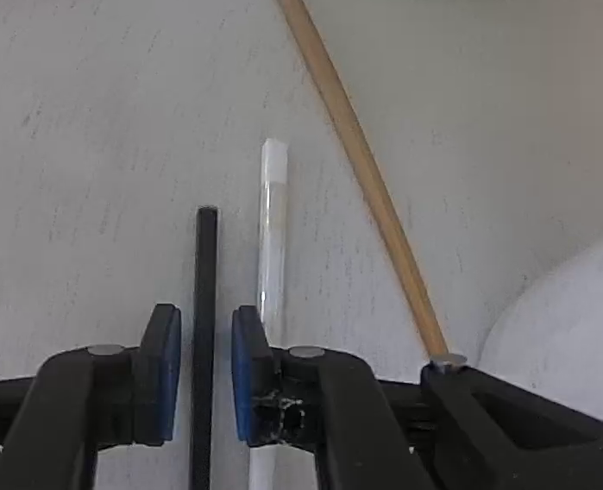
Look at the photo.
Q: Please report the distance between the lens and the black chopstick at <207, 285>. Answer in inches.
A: Approximately 7.3 inches.
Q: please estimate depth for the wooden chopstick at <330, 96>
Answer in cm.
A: About 21.9 centimetres from the camera.
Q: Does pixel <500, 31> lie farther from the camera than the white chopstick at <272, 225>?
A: yes
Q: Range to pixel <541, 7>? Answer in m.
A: Its depth is about 0.268 metres.
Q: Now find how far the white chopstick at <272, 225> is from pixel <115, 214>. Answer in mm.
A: Looks like 47 millimetres.
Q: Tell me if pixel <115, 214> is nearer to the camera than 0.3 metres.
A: yes
